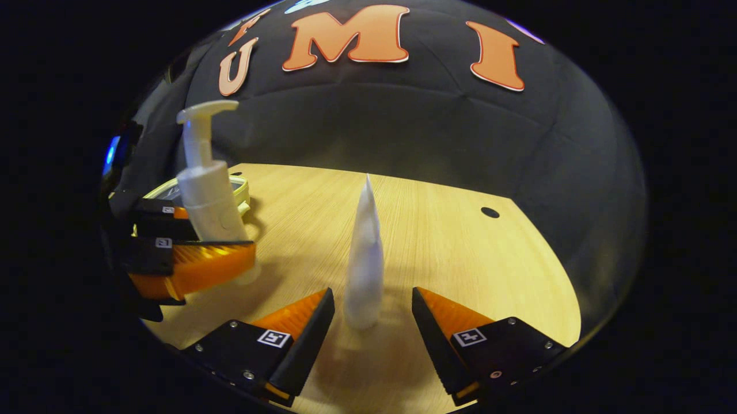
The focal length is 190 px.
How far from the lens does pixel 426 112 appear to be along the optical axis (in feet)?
1.211

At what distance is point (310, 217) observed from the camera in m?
0.348

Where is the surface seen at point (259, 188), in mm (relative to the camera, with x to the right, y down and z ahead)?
(-314, -77, 453)

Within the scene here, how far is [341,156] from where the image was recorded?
0.526 m

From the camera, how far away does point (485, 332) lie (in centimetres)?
6.2

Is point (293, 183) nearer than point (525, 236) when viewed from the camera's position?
No

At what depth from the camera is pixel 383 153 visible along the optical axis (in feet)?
1.591

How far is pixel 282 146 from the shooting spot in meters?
0.542

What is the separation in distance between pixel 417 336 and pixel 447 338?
0.365 ft

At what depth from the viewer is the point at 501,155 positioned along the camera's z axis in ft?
1.248

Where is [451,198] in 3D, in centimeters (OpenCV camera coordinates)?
(21.0, -4.1, 44.3)

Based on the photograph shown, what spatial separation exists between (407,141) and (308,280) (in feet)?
1.377

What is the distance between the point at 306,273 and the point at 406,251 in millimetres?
157

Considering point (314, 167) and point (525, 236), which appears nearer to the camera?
point (525, 236)

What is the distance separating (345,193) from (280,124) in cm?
35.2

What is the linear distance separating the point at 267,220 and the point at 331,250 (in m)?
0.165

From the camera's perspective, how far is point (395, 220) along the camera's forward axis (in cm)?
35.2

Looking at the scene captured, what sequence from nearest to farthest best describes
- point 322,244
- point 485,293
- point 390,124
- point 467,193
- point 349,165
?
1. point 485,293
2. point 322,244
3. point 390,124
4. point 467,193
5. point 349,165

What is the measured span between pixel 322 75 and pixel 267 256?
0.493m

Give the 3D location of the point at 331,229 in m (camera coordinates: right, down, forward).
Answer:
(-0.068, 0.035, 0.321)

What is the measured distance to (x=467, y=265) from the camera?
25.3cm

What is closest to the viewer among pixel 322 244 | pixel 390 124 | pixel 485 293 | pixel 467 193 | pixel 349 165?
pixel 485 293

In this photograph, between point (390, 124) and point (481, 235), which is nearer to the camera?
point (481, 235)
